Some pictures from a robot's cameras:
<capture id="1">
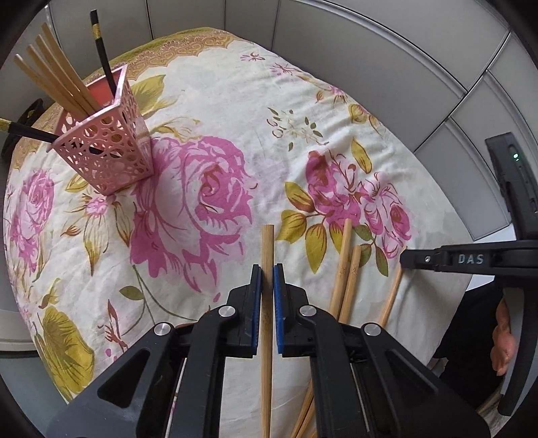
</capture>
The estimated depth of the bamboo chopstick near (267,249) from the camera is 0.124 metres.
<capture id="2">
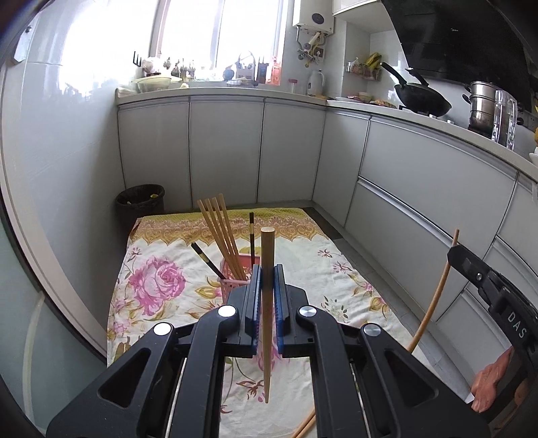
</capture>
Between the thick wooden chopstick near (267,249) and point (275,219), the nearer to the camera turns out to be the thick wooden chopstick near (267,249).
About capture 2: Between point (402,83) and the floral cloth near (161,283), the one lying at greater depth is point (402,83).
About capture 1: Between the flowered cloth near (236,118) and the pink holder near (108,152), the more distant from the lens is the flowered cloth.
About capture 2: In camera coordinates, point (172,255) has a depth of 0.499 metres.
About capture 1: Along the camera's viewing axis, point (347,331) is 0.069 metres out.
